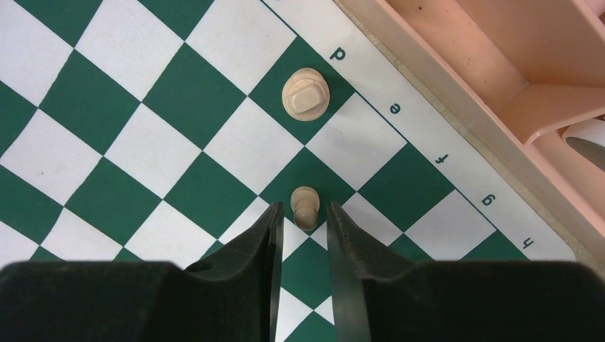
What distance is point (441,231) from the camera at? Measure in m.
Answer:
0.172 m.
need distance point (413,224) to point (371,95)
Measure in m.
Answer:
0.075 m.
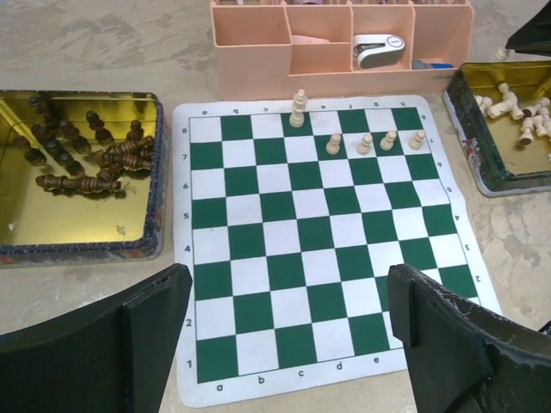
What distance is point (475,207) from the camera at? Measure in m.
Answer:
0.424 m.
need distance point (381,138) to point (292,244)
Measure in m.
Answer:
0.184 m.
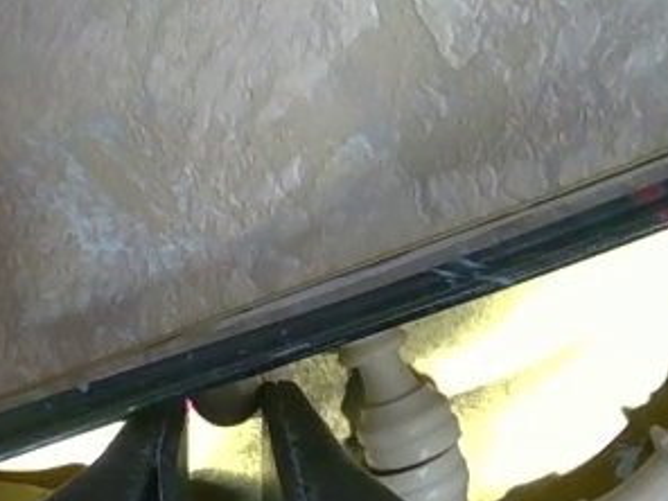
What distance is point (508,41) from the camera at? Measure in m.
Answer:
0.167 m.
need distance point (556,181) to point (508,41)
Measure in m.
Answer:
0.024 m.
